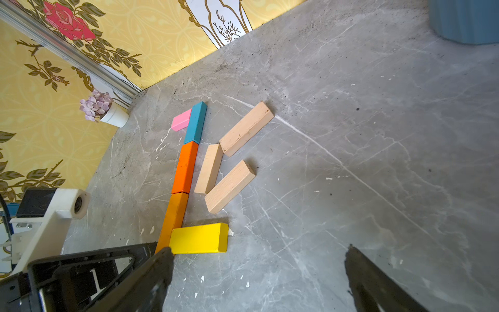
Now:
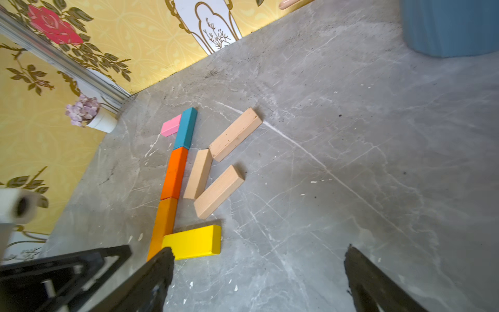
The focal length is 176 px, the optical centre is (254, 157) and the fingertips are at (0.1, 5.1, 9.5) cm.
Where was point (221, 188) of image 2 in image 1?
[232, 184]
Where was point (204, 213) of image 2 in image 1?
[214, 208]
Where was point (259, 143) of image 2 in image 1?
[271, 138]
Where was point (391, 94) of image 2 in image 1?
[414, 86]
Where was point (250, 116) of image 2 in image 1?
[262, 110]
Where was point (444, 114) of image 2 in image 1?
[476, 106]
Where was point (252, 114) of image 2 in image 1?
[264, 108]
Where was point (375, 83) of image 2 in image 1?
[396, 74]
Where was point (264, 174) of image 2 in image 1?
[277, 170]
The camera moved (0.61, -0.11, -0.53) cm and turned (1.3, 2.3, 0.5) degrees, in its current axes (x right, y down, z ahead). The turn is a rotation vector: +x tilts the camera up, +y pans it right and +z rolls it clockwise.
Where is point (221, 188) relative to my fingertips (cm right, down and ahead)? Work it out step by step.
Match in image 1: (232, 184)
Lens distortion: small
Corrected for the turn = (232, 184) rotated by (-1.3, -2.3, -0.5) degrees = (225, 188)
Parallax in x = 225 - 221 = 4 px, too small to triangulate
Depth by eye ≈ 23.4 cm
Right of the camera ≈ -4.4 cm
Down from the camera ≈ 3.9 cm
From the fingertips = (right, down, depth) - fingertips = (-4.4, 3.9, 23.4) - (0.1, 5.1, 9.5) = (-4.5, -1.2, 13.9) cm
Would the fingertips close on that exact spot? no
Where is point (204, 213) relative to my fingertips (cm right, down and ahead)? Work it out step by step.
Match in image 1: (214, 208)
Lens distortion: small
Corrected for the turn = (214, 208) rotated by (-1.3, -2.3, -0.5) degrees = (207, 213)
Parallax in x = 207 - 204 = 3 px, too small to triangulate
Depth by eye ≈ 23.5 cm
Right of the camera ≈ -6.8 cm
Down from the camera ≈ 7.0 cm
From the fingertips = (right, down, depth) - fingertips = (-6.8, 7.0, 23.5) - (0.1, 5.1, 9.5) = (-6.9, 1.9, 14.0) cm
Would the fingertips close on that exact spot? no
